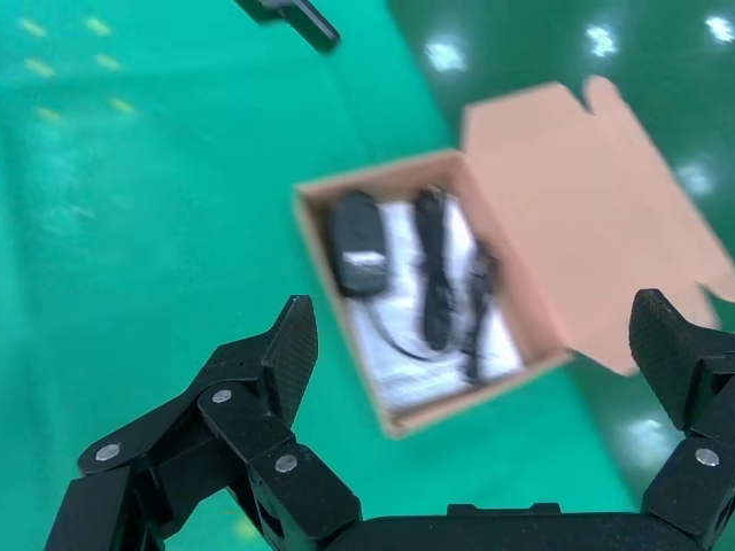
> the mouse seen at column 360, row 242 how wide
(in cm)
Around 5.6 centimetres across.
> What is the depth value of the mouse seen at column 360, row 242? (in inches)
That's 18.5 inches.
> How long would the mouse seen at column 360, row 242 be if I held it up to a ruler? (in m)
It measures roughly 0.106 metres.
